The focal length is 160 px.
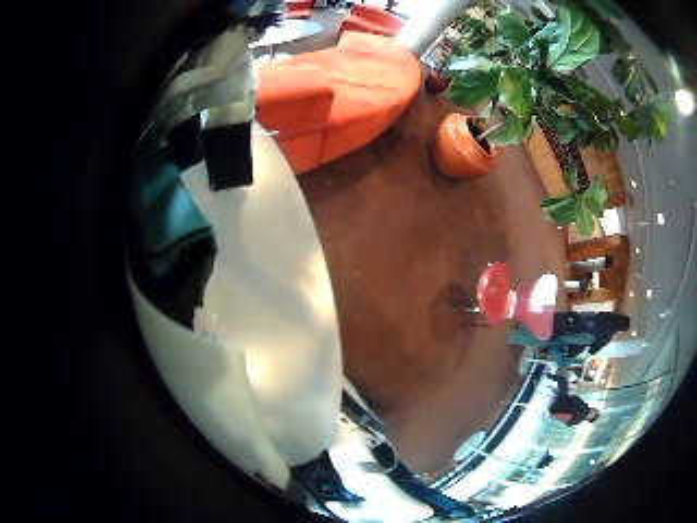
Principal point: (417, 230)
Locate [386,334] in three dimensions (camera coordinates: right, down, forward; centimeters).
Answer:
(-22.0, 71.1, 99.0)

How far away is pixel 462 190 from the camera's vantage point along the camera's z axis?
1.818 m

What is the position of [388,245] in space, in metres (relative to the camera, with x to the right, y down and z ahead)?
(-0.216, 0.106, 1.163)

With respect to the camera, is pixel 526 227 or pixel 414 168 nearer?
pixel 414 168

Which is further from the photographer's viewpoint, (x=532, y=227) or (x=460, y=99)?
(x=532, y=227)

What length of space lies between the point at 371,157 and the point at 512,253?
224.0 cm

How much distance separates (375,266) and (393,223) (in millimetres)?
350

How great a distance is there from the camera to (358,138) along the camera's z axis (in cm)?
96.9

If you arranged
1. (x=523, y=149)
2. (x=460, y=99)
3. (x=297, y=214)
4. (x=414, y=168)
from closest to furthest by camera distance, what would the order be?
(x=297, y=214)
(x=460, y=99)
(x=414, y=168)
(x=523, y=149)

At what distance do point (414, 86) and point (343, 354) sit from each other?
7.005 ft

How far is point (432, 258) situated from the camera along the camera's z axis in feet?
4.442

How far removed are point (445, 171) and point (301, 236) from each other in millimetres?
1478

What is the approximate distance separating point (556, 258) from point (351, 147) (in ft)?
18.884

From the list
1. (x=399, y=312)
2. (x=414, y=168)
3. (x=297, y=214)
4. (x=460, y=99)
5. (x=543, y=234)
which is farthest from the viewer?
(x=543, y=234)

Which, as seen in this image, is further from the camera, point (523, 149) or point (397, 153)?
point (523, 149)

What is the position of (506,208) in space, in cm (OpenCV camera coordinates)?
(140.1, -35.7, 241.0)

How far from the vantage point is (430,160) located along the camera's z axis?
162.9cm

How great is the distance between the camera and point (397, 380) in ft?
3.035

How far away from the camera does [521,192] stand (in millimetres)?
3092

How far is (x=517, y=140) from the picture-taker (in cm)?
55.7

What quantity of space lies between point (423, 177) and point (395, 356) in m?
1.513

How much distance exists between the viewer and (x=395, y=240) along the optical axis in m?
1.201

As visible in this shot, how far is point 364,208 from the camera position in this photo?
1119 millimetres
